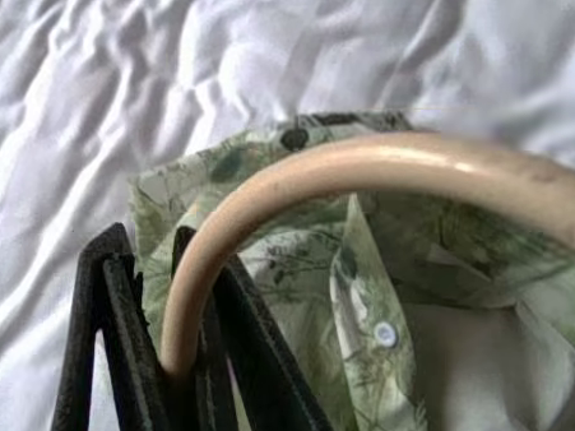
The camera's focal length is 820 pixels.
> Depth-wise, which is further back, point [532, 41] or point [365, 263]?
point [532, 41]
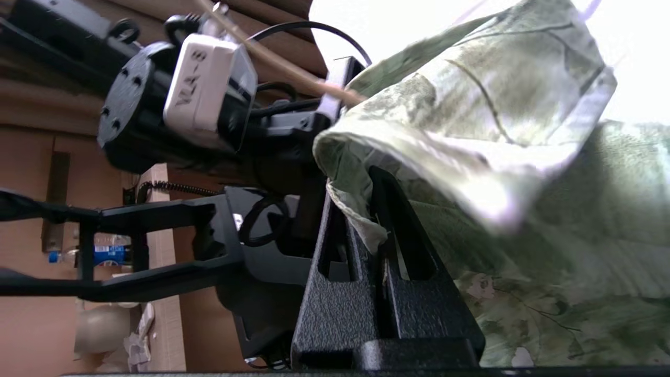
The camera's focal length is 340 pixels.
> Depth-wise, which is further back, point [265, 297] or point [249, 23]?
point [249, 23]
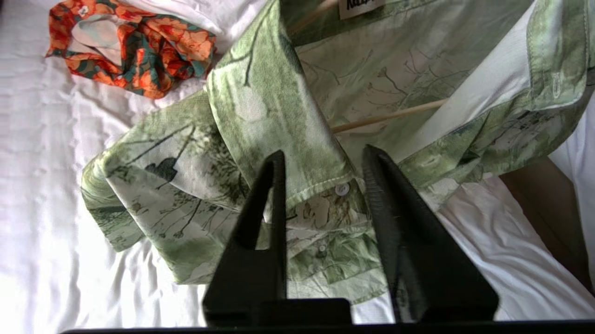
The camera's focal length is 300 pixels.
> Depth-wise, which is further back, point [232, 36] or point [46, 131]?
point [232, 36]
